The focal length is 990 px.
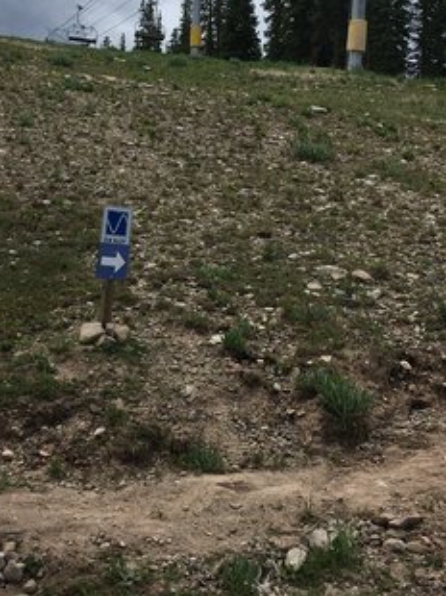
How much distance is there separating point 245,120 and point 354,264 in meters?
7.36

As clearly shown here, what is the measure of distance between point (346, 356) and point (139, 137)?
26.7ft

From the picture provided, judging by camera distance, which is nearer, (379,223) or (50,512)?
(50,512)

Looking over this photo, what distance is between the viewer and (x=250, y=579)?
20.5ft

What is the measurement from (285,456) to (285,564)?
5.71 ft

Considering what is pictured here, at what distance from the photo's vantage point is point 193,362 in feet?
30.4

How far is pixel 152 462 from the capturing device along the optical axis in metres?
7.97

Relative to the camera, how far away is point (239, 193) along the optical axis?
14.0 meters

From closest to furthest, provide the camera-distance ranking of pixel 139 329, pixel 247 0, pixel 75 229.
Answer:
pixel 139 329 → pixel 75 229 → pixel 247 0

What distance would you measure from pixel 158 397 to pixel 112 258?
1.40m

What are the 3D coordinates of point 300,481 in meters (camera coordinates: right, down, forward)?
(0.60, 1.42, 7.76)

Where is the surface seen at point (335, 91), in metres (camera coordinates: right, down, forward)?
(2.61, -4.79, 22.80)

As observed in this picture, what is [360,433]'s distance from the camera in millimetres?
8529

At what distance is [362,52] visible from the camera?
34436 millimetres

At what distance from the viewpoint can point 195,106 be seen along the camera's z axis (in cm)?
1896

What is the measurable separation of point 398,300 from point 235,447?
3259 mm

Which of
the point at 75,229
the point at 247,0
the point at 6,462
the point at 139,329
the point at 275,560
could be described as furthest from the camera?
the point at 247,0

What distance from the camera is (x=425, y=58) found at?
6532cm

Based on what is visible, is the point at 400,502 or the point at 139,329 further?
the point at 139,329

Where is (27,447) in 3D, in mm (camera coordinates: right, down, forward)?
(-1571, 1197, 8043)

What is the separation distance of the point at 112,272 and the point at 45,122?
8.42 m

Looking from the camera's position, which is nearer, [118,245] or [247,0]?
[118,245]

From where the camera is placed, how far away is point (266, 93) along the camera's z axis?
2093 cm
